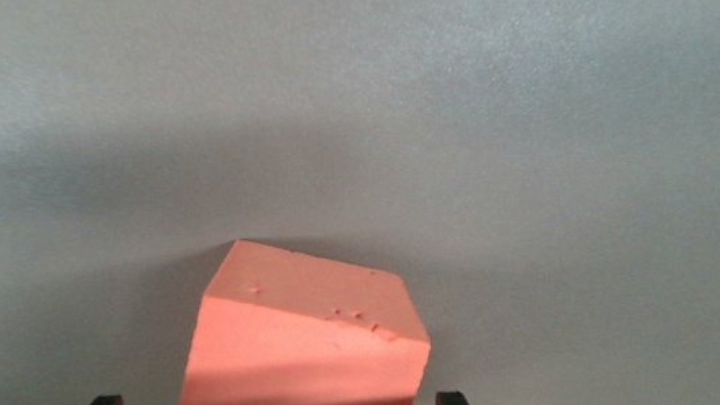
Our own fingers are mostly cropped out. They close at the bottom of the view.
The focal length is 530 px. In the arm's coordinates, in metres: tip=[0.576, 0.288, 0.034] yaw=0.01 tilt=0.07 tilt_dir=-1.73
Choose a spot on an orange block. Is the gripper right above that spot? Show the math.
Orange block: pixel (300, 404)
Going straight down, the gripper lands at: (282, 400)
Offset right in the image ≈ 0.006 m
Offset up in the image ≈ 0.011 m
Image right, in the arm's axes = (cos(yaw), sin(yaw)) = (cos(0.01), sin(0.01)) = (1.000, 0.010)
Image up, in the arm's axes = (-sin(yaw), cos(yaw)) = (-0.010, 1.000)
Move = offset right * image right + offset up * image up = 0.006 * (1.000, 0.010) + 0.011 * (-0.010, 1.000) = (0.006, 0.011) m
New position = tip + move = (0.576, 0.288) + (0.006, 0.011) = (0.582, 0.299) m
Length of the move = sqrt(0.006^2 + 0.011^2) = 0.013 m
Lined up (within 0.02 m)? 0.013 < 0.02, so yes
